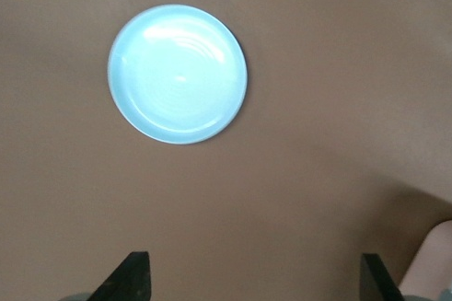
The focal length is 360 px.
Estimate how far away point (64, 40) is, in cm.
48.6
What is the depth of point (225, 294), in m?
0.548
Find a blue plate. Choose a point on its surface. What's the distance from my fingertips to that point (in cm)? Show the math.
Where the fingertips would meet: at (254, 273), depth ≈ 16.4 cm
Blue plate: at (177, 64), depth ≈ 49.1 cm
Ahead = object depth - fingertip depth = 49.1 - 16.4 = 32.7 cm
Right of the fingertips ≈ -12.8 cm
Down from the fingertips ≈ -16.3 cm
Distance = √(ahead² + right² + down²) = √(32.7² + (-12.8)² + (-16.3)²) = 38.7 cm
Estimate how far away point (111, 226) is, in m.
0.526
